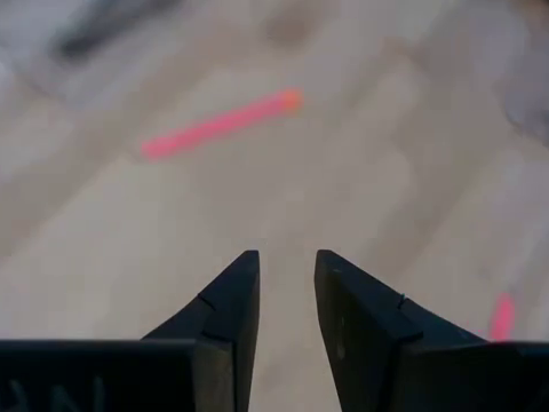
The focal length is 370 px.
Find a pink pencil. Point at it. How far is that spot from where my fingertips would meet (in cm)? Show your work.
Where the fingertips would meet: pixel (287, 274), depth: about 11.0 cm
Pink pencil: pixel (286, 101), depth: about 39.1 cm
Ahead = object depth - fingertip depth = 39.1 - 11.0 = 28.1 cm
Right of the fingertips: about 2.6 cm
Down from the fingertips: about -13.4 cm
Straight-line distance = sqrt(ahead^2 + right^2 + down^2) = sqrt(28.1^2 + 2.6^2 + (-13.4)^2) = 31.2 cm
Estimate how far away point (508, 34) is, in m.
0.447
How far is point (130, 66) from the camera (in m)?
0.382
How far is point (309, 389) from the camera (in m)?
0.326
